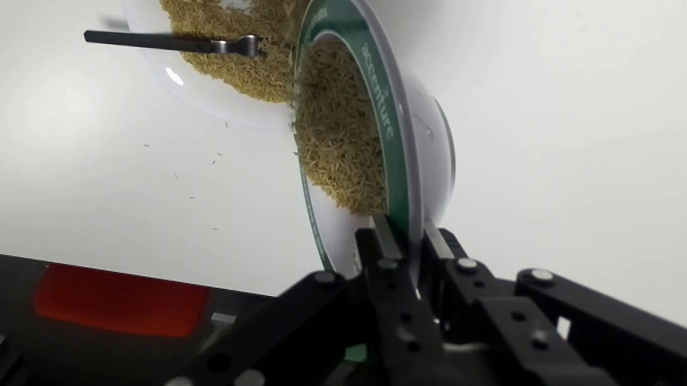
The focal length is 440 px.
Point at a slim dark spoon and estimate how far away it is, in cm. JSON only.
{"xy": [153, 41], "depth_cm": 39.8}
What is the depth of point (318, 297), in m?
0.115
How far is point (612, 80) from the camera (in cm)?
35.3
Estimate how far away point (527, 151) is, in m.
0.419
